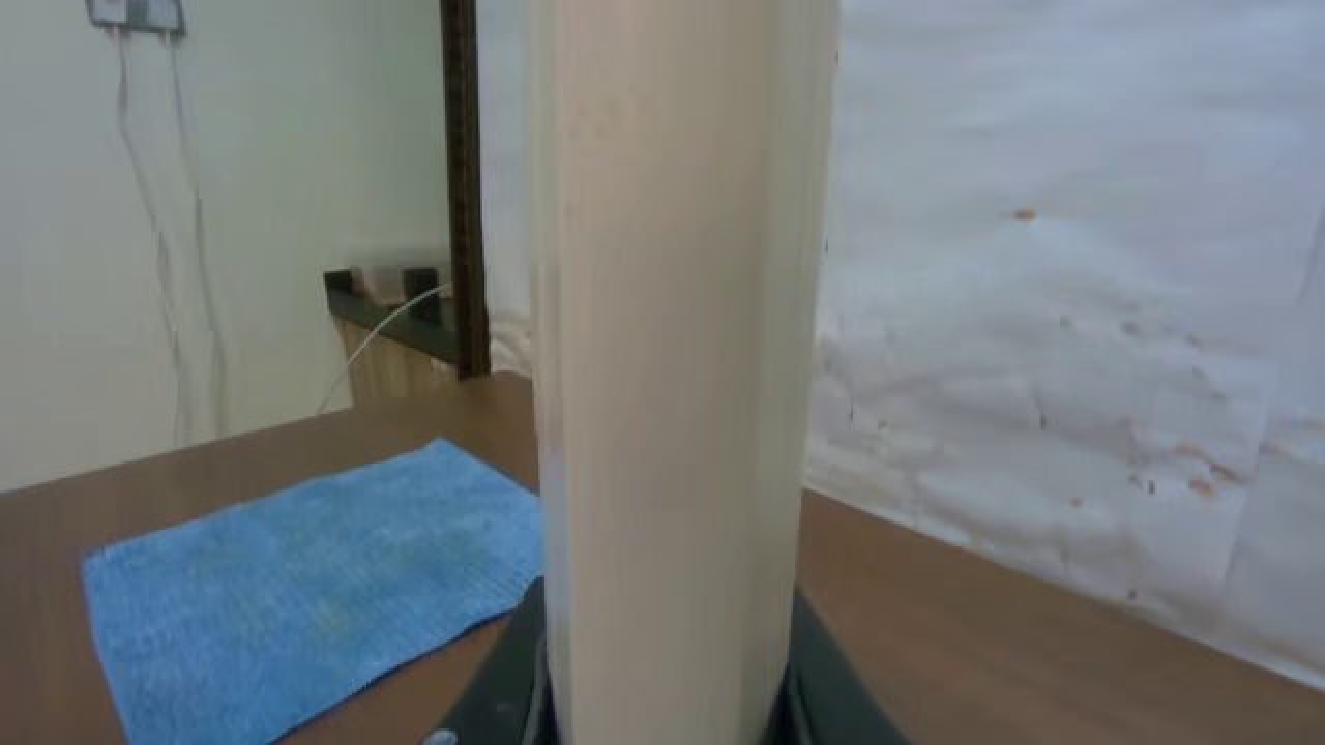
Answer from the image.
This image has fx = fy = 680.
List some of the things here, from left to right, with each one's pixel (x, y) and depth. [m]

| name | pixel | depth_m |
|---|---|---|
| white cable | [218, 371] | 1.512 |
| blue cloth | [249, 621] | 0.447 |

